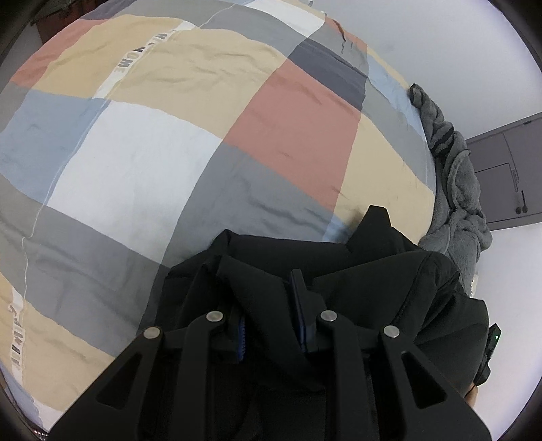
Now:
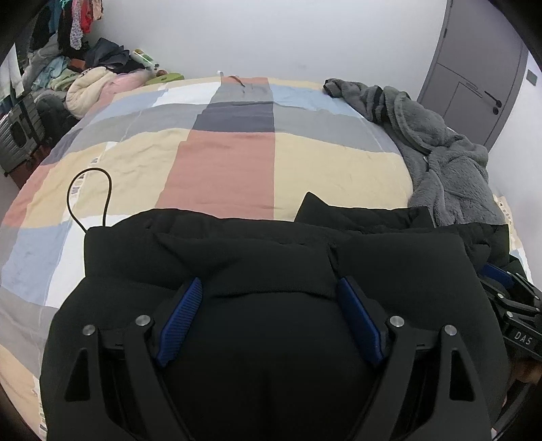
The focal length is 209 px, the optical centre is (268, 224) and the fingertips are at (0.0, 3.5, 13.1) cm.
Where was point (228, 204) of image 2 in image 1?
[304, 168]
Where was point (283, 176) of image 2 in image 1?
[355, 166]
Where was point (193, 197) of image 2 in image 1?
[273, 142]
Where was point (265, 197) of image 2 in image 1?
[336, 179]
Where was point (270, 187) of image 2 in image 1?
[343, 170]
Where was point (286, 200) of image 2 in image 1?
[351, 192]
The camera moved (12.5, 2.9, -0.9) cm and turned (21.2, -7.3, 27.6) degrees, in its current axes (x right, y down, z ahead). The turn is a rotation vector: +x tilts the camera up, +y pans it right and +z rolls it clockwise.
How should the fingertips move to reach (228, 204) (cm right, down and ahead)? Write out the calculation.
Same point in image 1: (304, 168)
Lens distortion: small
With the camera's turn undone = (304, 168) rotated by (-21.2, 7.3, -27.6) degrees = (318, 227)
Disparity in x = 318 - 228 = 90 px
Pixels from centre = 318 - 268 = 50 px
Depth = (focal length * move right - pixels from centre * move ahead) / disparity = (209 * 12.5 - 50 * (-0.9)) / 90 = (2612.5 - (-45)) / 90 = 2657.5 / 90 = 29.5 cm
Right of the camera = (x - centre x) * depth / focal length = (228 - 268) * 29.5 / 209 = -5.6 cm
Down from the camera = (y - centre y) * depth / focal length = (204 - 224) * 29.5 / 209 = -2.8 cm
From the fingertips = (right, down, depth) - fingertips = (-5.6, -2.8, 29.5) - (0.0, 3.5, 13.1) = (-5.6, -6.3, 16.4) cm
Between the fingers? no
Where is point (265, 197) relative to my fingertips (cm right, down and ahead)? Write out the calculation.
Same point in image 1: (336, 179)
Lens distortion: small
With the camera's turn undone = (336, 179) rotated by (-21.2, 7.3, -27.6) degrees = (352, 221)
Disparity in x = 352 - 265 = 87 px
Pixels from centre = 352 - 268 = 84 px
Depth = (focal length * move right - pixels from centre * move ahead) / disparity = (209 * 12.5 - 84 * (-0.9)) / 87 = (2612.5 - (-75.6)) / 87 = 2688.1 / 87 = 30.9 cm
Right of the camera = (x - centre x) * depth / focal length = (265 - 268) * 30.9 / 209 = -0.4 cm
Down from the camera = (y - centre y) * depth / focal length = (197 - 224) * 30.9 / 209 = -4.0 cm
From the fingertips = (right, down, depth) - fingertips = (-0.4, -4.0, 30.9) - (0.0, 3.5, 13.1) = (-0.4, -7.5, 17.8) cm
Between the fingers? no
